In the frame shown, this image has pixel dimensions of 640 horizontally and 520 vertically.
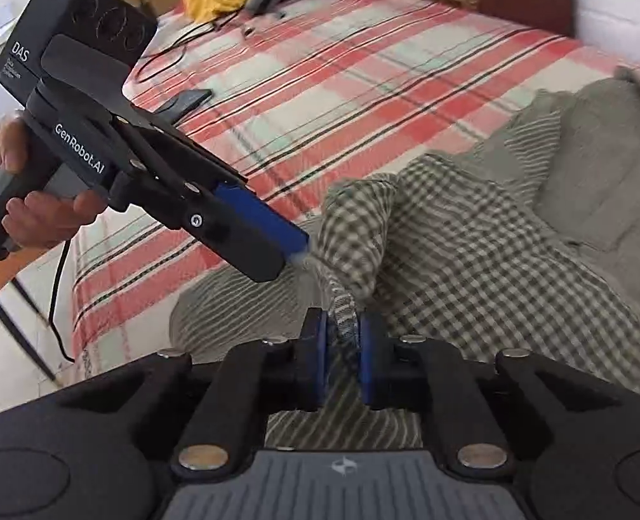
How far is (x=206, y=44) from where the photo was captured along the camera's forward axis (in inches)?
32.29

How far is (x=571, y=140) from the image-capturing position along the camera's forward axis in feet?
1.07

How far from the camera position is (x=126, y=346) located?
1.086ft

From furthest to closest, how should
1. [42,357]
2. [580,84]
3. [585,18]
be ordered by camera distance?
[42,357] → [585,18] → [580,84]

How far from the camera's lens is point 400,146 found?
0.42 meters

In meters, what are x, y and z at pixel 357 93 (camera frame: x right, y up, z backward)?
(0.042, 0.185, -0.508)

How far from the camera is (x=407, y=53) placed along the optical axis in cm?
54.8

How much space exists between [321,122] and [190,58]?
0.44 meters

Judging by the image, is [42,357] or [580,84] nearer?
[580,84]

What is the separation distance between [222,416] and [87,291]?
373 millimetres

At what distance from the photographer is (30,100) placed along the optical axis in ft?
0.57

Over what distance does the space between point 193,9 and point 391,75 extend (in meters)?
0.72

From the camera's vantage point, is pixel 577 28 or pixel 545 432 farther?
pixel 577 28

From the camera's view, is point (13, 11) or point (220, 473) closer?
point (220, 473)

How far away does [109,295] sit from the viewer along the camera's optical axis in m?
0.38

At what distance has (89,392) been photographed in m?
0.07

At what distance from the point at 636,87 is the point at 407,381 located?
37.0 centimetres

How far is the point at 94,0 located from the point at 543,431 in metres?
0.26

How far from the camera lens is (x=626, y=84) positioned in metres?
0.32

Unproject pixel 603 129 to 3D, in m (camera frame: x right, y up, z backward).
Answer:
(0.228, 0.099, -0.323)

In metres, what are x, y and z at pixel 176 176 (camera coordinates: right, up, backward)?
(-0.057, 0.032, -0.181)

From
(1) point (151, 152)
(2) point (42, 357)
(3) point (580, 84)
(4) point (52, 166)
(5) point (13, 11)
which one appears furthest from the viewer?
(5) point (13, 11)

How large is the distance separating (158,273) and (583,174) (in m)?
0.34
